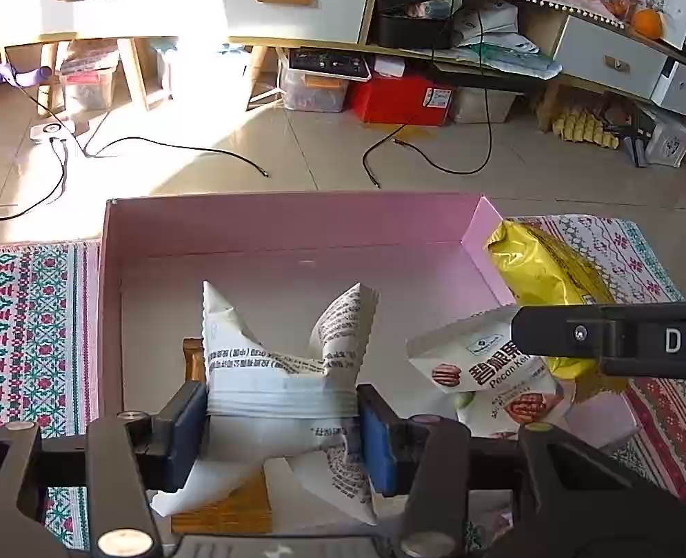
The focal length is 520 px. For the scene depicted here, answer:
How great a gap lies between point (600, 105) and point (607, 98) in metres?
0.04

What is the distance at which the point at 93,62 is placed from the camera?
0.93m

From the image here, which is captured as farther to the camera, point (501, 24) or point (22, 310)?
point (501, 24)

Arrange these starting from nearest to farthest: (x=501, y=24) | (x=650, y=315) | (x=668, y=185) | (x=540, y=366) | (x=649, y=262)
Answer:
(x=650, y=315)
(x=540, y=366)
(x=649, y=262)
(x=501, y=24)
(x=668, y=185)

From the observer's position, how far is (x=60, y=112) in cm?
96.0

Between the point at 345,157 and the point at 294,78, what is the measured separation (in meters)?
0.23

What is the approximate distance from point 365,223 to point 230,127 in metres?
0.81

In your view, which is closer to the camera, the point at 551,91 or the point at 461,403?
the point at 461,403

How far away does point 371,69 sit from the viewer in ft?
3.71

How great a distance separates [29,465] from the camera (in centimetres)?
7.3

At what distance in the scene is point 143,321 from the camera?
26.2cm

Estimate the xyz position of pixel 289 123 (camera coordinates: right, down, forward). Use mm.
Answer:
(-116, -351, 1118)

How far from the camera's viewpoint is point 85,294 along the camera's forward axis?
0.27m

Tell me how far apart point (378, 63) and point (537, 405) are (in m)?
1.04

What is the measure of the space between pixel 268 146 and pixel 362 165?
0.653 feet

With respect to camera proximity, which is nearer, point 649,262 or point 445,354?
point 445,354

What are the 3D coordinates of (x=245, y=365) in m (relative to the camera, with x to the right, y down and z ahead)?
(-0.025, 0.022, 0.130)

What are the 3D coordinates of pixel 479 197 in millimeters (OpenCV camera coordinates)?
(97, -56, 351)

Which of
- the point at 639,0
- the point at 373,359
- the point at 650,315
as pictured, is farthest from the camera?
the point at 639,0

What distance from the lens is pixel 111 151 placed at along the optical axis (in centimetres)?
91.0

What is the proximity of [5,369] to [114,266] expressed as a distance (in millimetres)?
82

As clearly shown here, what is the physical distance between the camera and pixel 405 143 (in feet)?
3.79

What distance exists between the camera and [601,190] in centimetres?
128.1
